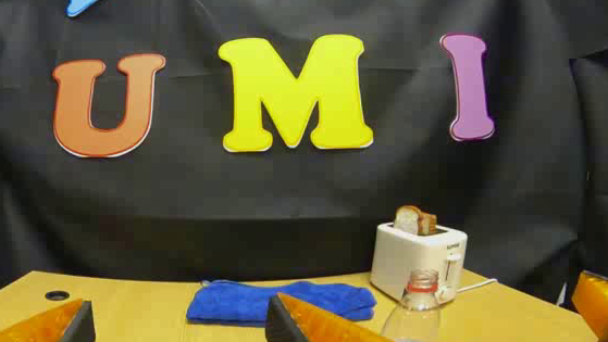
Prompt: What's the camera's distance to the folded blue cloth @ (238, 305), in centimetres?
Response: 59.4 centimetres.

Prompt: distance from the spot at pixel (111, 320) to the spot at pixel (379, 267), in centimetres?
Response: 54.4 centimetres.

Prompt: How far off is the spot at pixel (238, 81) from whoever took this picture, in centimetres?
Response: 76.7 centimetres.

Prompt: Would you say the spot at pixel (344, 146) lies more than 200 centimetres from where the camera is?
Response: No.

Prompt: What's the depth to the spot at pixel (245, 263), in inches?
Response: 29.7 inches.

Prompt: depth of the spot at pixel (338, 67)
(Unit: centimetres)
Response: 80.5 centimetres.

